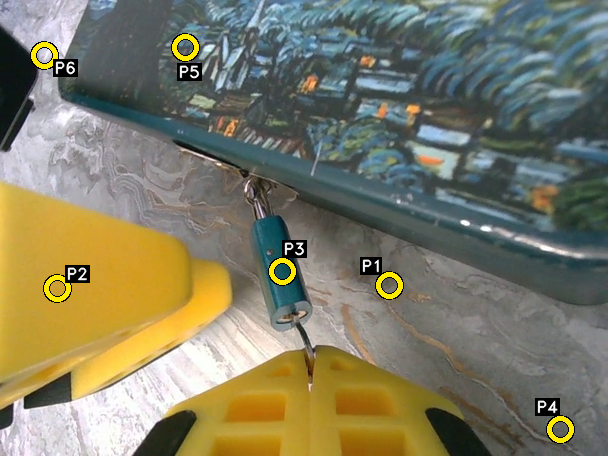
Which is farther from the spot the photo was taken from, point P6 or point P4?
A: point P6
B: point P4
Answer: A
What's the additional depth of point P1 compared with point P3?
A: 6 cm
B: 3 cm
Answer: B
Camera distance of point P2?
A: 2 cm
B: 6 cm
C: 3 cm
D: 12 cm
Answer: B
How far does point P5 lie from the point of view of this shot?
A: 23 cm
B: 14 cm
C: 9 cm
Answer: C
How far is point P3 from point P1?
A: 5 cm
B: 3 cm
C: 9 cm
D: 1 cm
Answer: A
